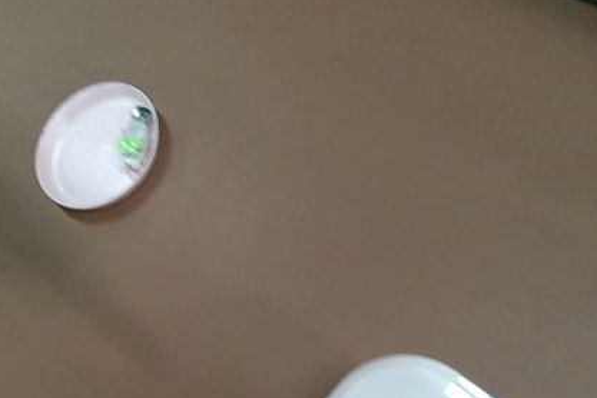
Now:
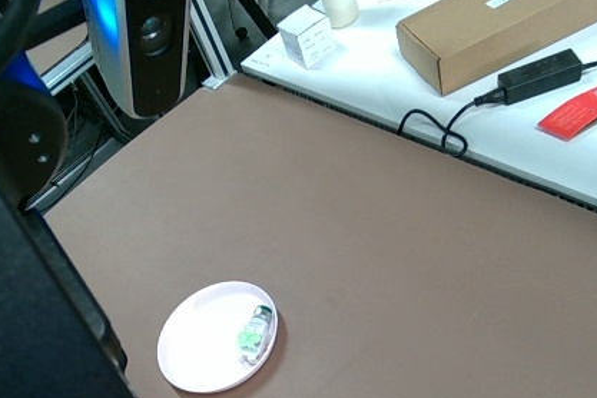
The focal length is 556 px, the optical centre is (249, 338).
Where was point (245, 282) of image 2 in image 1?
[119, 82]
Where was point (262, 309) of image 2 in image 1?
[140, 111]
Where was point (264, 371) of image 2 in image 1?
[151, 178]
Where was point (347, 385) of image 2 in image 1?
[234, 180]
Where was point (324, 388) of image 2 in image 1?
[212, 186]
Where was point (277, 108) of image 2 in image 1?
out of view
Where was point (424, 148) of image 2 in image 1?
out of view
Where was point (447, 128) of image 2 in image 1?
out of view
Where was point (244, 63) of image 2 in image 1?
out of view
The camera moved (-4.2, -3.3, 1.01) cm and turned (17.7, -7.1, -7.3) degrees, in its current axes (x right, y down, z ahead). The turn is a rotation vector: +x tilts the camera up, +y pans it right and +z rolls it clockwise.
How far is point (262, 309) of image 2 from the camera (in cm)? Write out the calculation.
In image 1: (140, 111)
Lens distortion: small
With the camera's turn undone = (140, 111) rotated by (-17.7, 7.1, 7.3) degrees = (232, 289)
Parallax in x = 232 - 262 = -30 px
Pixels from centre = 232 - 249 = -17 px
Depth = (focal length * move right - pixels from centre * move ahead) / parallax = (556 * (-4.2) - (-17) * 1.01) / (-30) = (-2335.2 - (-17.17)) / (-30) = -2318.03 / (-30) = 77.3 cm
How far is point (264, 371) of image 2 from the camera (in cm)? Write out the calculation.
In image 1: (151, 178)
Lens distortion: small
With the camera's turn undone = (151, 178) rotated by (-17.7, 7.1, 7.3) degrees = (233, 348)
Parallax in x = 233 - 264 = -31 px
Pixels from centre = 233 - 249 = -16 px
Depth = (focal length * move right - pixels from centre * move ahead) / parallax = (556 * (-4.2) - (-16) * 1.01) / (-31) = (-2335.2 - (-16.16)) / (-31) = -2319.04 / (-31) = 74.8 cm
